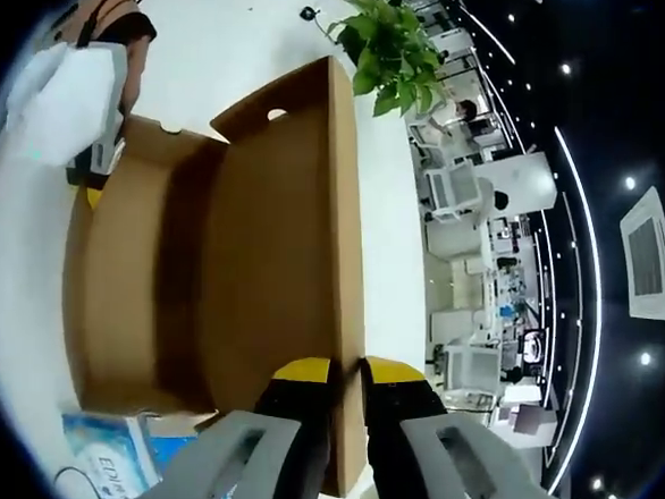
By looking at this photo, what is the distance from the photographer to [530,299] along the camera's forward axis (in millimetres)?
3713

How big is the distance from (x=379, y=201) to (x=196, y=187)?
49.4 centimetres

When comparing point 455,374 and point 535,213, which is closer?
point 455,374

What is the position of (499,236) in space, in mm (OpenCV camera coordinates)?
(3504, -279, 4141)

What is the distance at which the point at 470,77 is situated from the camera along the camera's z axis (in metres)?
3.733

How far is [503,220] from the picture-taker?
4111mm

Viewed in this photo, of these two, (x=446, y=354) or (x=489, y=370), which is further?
(x=446, y=354)

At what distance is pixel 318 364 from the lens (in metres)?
0.096

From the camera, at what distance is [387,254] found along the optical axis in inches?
24.92

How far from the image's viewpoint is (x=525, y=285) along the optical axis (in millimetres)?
3799

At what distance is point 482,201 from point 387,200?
6.563 ft

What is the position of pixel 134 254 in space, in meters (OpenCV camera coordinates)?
(-0.231, 0.006, 0.208)

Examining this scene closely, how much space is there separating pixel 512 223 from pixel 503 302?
1648 mm

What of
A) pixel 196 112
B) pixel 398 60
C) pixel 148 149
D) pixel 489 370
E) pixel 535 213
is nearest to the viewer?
pixel 148 149

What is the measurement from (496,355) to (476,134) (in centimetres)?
473.8

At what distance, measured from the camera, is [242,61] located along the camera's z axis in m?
0.355

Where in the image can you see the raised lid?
(288,235)

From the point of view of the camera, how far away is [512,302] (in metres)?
3.969
